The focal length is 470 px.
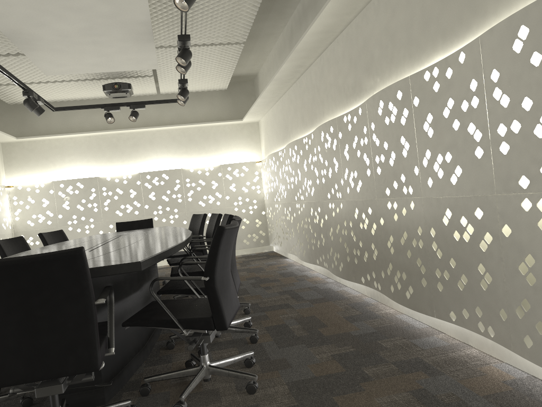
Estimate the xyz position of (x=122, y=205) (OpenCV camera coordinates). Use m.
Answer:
(-2.19, 0.04, 6.93)

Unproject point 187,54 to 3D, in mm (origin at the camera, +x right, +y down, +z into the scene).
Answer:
(-610, -1080, 3415)

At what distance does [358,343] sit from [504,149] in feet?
4.16

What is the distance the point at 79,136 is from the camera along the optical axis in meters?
6.78

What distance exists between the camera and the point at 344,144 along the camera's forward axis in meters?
3.57

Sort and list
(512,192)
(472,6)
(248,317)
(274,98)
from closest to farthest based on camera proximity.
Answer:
(512,192) < (472,6) < (248,317) < (274,98)

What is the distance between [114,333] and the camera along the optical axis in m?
1.88

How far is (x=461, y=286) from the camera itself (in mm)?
2366

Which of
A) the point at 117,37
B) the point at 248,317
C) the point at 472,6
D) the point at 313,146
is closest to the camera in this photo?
the point at 472,6

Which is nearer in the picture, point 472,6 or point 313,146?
point 472,6

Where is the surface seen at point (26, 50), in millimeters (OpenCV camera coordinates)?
(-1841, -1152, 3530)

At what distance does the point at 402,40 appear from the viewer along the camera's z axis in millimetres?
2672

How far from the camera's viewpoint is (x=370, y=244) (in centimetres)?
328

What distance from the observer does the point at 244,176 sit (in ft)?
23.4

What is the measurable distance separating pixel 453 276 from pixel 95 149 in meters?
5.83

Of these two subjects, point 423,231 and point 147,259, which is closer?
point 147,259

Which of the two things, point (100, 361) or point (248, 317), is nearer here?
point (100, 361)

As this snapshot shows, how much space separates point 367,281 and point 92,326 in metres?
2.25

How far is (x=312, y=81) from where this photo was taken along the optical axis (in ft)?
14.4

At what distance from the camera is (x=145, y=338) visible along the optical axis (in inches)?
108

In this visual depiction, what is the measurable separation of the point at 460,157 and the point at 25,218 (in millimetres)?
6167

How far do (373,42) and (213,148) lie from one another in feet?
14.6

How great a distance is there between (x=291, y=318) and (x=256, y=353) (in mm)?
692
